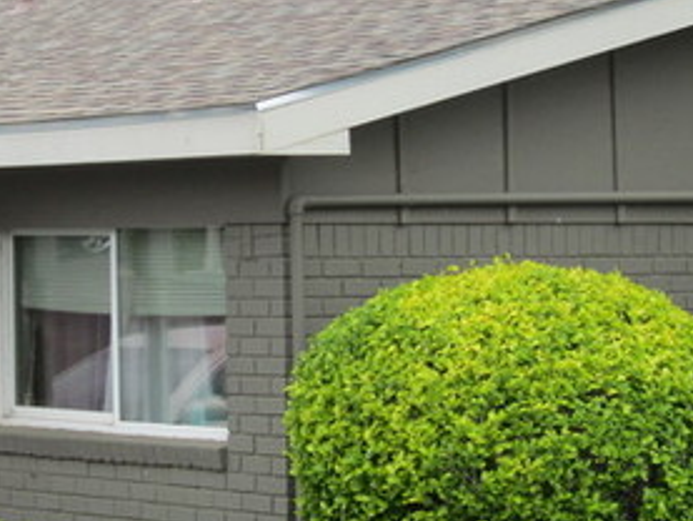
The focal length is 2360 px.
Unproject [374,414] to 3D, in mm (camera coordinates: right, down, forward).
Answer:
(106, 599, 9228)

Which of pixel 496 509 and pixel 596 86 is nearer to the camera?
pixel 496 509

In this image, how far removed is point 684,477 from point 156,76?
3.40 metres

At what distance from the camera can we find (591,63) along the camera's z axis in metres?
11.1

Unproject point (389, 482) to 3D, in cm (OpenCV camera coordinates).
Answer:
(16, 85, 912)

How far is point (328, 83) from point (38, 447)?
8.79 feet

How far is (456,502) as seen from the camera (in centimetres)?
904

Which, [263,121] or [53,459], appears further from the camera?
[53,459]

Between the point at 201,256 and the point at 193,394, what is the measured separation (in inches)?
25.1

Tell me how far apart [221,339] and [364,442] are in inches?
62.2

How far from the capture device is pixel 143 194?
10825 millimetres

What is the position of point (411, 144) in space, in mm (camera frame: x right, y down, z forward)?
(288, -517, 10526)

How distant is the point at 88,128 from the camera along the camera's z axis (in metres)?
10.3

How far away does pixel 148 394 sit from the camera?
11.0 meters

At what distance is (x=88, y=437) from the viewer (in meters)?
11.2

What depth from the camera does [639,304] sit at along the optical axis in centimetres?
968

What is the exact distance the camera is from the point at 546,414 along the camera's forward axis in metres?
9.05

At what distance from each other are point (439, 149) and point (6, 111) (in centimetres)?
207

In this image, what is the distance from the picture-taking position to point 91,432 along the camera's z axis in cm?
1123

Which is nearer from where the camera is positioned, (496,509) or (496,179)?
(496,509)

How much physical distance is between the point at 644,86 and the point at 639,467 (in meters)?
2.70
